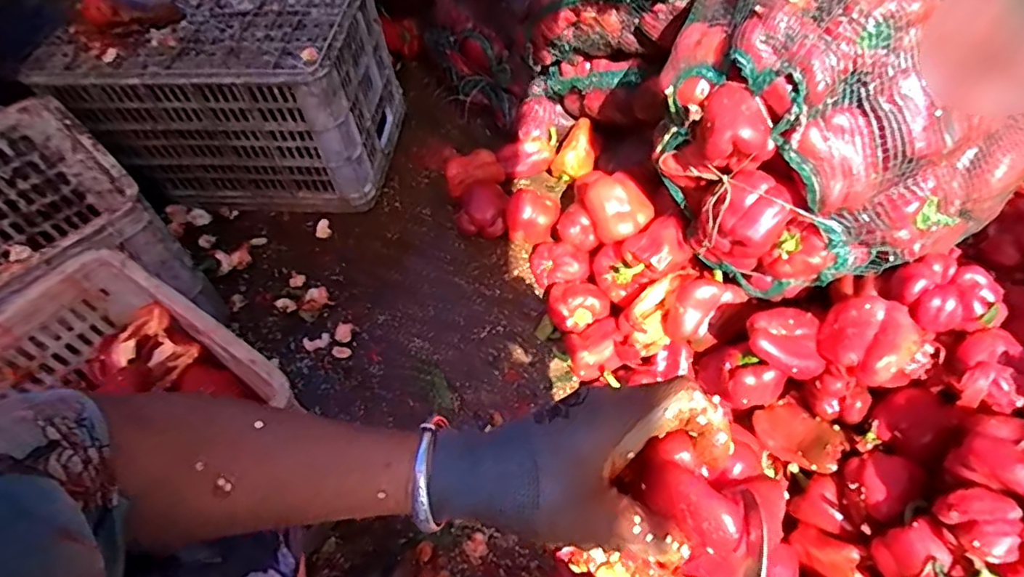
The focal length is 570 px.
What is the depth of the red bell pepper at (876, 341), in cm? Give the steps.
Opposite edges: (817, 344), (936, 344)
True size ≈ 13.1 cm
Size in the image = 936 - 817 = 119 px
Distance from the camera = focal length · true size / size in the image = 570 · 13.1 / 119 = 62.7 cm
